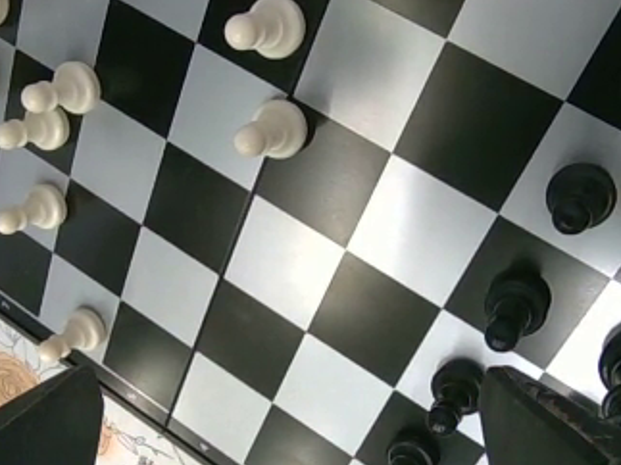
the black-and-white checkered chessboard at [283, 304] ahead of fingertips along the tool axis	6.5 cm
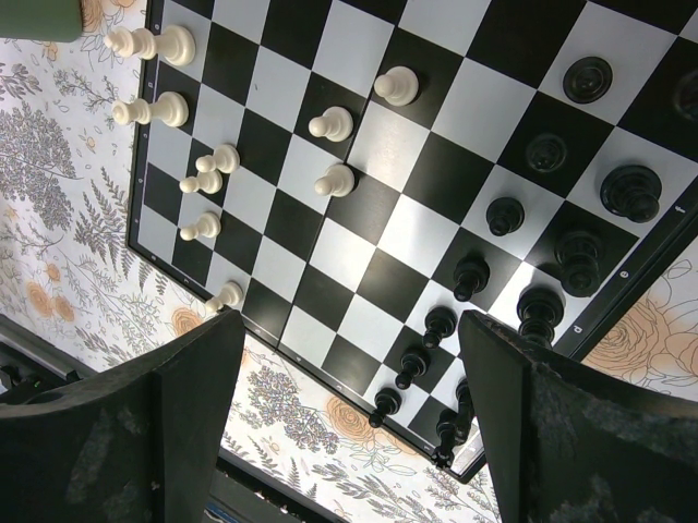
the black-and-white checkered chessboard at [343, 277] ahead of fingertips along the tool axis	6.6 cm
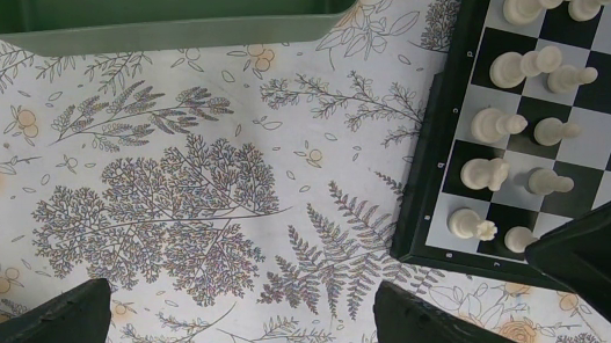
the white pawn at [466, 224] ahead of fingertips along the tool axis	9.3 cm
